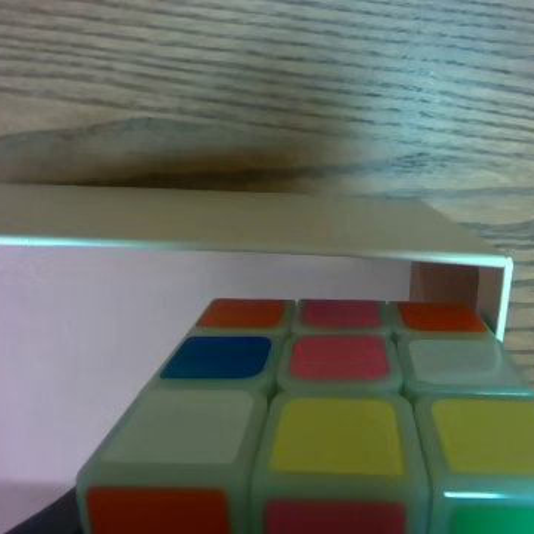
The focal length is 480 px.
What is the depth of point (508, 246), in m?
0.181
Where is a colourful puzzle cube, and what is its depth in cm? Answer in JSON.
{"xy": [333, 364], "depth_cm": 8.0}
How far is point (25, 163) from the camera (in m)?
0.172
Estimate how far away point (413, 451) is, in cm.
6.1
